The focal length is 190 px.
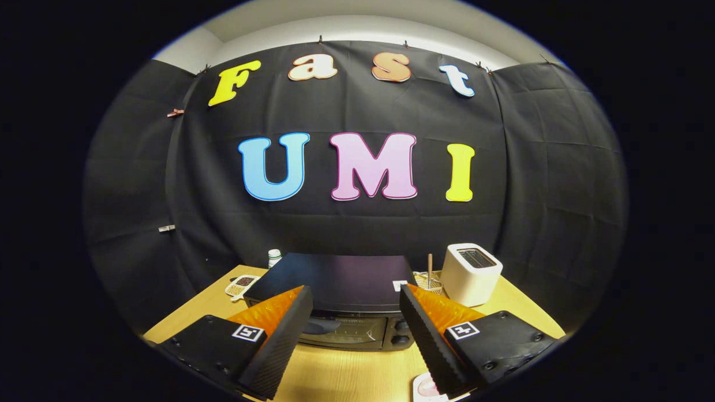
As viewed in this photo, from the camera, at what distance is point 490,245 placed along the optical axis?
0.85 meters

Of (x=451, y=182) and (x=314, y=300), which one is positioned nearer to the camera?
(x=314, y=300)

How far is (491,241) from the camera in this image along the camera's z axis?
850 millimetres

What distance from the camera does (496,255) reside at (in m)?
0.86

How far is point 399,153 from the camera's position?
2.554 feet

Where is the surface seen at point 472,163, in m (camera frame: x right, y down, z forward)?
(0.574, -0.221, 0.802)

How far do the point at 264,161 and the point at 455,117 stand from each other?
0.95 m

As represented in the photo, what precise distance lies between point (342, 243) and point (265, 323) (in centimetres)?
74.0

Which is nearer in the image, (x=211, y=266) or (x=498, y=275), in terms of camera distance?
(x=498, y=275)

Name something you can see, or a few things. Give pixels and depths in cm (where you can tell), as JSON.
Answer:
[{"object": "white pop-up toaster", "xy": [472, 273], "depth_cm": 38.7}, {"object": "white divided dish", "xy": [240, 285], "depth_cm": 52.0}, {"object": "wooden stick", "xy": [429, 275], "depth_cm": 52.0}, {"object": "black toaster oven", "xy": [336, 282], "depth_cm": 33.7}, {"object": "small white plate", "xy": [427, 390]}, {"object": "wooden table", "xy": [341, 374]}]

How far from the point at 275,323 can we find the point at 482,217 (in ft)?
3.37

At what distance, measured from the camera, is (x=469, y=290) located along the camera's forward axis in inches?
15.31

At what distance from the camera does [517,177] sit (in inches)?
29.93

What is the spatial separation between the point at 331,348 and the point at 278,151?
819 mm

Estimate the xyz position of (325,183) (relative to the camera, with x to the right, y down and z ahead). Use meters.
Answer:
(-0.134, -0.083, 0.775)

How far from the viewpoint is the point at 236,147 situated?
2.408 feet

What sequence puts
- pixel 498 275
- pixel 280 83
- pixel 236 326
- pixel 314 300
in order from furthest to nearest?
pixel 280 83, pixel 498 275, pixel 314 300, pixel 236 326

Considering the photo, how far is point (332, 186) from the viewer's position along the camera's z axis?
2.551 feet
